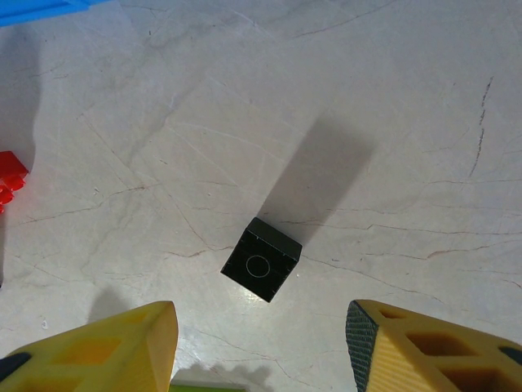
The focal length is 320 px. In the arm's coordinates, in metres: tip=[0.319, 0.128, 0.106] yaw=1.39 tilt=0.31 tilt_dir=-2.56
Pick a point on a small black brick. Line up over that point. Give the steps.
Small black brick: at (261, 259)
Where the gripper would land: (297, 220)
Error right in the picture ≈ -0.015 m
Error up in the picture ≈ -0.016 m
Picture right, in the arm's axes = (cos(yaw), sin(yaw)) = (cos(1.39), sin(1.39)) = (0.180, 0.984)
Picture up, in the arm's axes = (-sin(yaw), cos(yaw)) = (-0.984, 0.180)
Move = error right · picture right + error up · picture up = -0.015 · (0.180, 0.984) + (-0.016) · (-0.984, 0.180) = (0.013, -0.018) m
New position = tip + move = (0.319, 0.128) + (0.013, -0.018) = (0.332, 0.110) m
Length of the move = √(0.013² + (-0.018)²) = 0.022 m
Lined up to begin with (within 0.02 m)? 0.022 ≥ 0.02, so no
